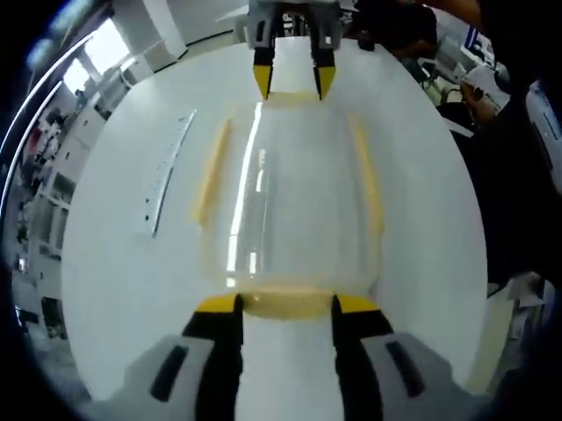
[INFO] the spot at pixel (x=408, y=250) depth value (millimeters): 199
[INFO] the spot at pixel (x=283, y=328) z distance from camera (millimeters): 186
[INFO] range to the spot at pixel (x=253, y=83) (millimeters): 349
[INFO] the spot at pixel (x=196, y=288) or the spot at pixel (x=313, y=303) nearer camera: spot at pixel (x=313, y=303)
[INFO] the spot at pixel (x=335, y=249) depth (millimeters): 189
